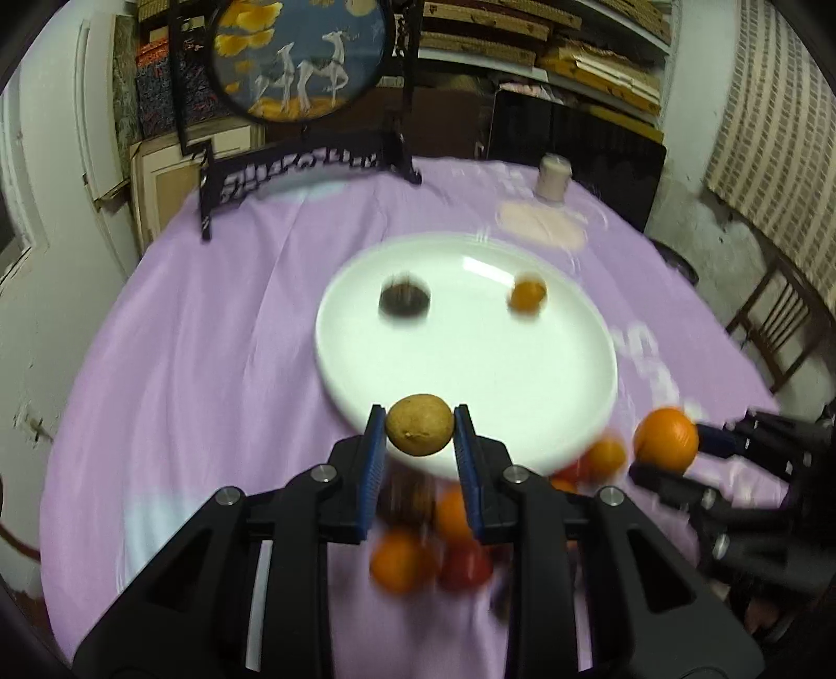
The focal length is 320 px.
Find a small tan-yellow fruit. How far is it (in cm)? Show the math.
Location: (419, 424)
Opposite edges: (385, 425), (453, 425)
Apparent size = 453 − 385 = 68 px
Actual size ≈ 2.4 cm
Depth = focal length × actual size ÷ apparent size = 320 × 2.4 ÷ 68 = 11.3 cm
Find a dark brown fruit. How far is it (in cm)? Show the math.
Location: (405, 301)
Opposite edges: (379, 299), (429, 299)
Apparent size = 429 − 379 = 50 px
Actual size ≈ 4.4 cm
Depth = focal length × actual size ÷ apparent size = 320 × 4.4 ÷ 50 = 28.2 cm
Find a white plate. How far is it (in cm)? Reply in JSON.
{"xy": [575, 413], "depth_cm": 22.7}
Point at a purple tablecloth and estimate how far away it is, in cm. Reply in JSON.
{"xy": [209, 340], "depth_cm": 25.4}
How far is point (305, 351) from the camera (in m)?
0.26
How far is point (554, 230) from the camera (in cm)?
46.8
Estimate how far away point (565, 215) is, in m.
0.52
